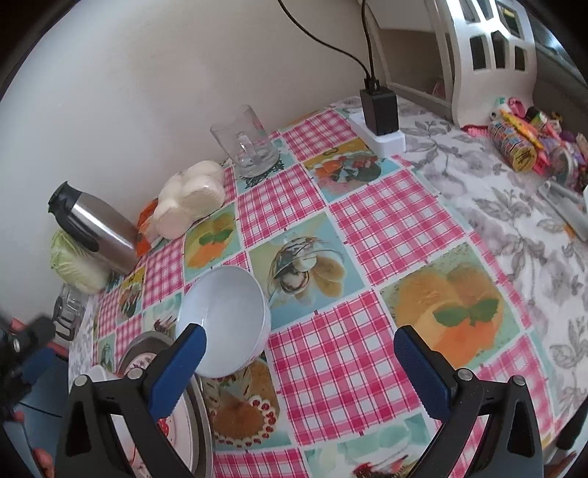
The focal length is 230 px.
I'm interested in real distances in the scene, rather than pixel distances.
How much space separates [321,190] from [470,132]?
28.8 cm

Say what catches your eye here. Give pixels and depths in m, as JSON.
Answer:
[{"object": "bowl", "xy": [224, 320], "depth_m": 0.232}]

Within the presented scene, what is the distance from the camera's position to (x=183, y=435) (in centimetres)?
17.1

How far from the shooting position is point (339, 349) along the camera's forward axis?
0.197 m

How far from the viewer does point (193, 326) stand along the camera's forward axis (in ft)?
0.337

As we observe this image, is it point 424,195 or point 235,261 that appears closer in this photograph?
point 424,195

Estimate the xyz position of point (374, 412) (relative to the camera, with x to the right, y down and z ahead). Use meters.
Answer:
(0.067, 0.133, 0.156)

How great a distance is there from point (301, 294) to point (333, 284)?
3.6cm

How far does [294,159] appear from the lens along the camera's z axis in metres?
0.367

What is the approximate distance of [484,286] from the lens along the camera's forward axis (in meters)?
0.163

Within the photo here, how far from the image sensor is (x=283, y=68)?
0.373 m

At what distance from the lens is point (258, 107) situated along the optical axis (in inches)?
17.06

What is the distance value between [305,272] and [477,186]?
0.249 meters

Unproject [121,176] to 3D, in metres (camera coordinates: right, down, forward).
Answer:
(-0.455, -0.215, 0.424)

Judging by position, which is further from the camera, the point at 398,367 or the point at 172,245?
the point at 172,245

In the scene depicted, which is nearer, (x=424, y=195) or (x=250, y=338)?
(x=250, y=338)

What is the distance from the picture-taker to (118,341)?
33.5 cm

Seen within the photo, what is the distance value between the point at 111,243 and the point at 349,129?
541mm
